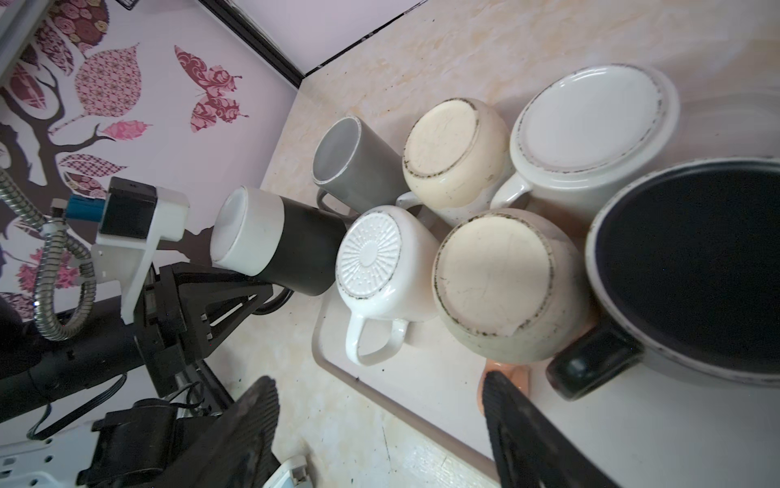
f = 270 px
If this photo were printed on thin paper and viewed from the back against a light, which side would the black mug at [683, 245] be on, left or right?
Left.

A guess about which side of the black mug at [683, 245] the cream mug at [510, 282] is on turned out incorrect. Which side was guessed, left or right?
Right.

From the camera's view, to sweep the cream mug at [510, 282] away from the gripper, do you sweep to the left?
No.

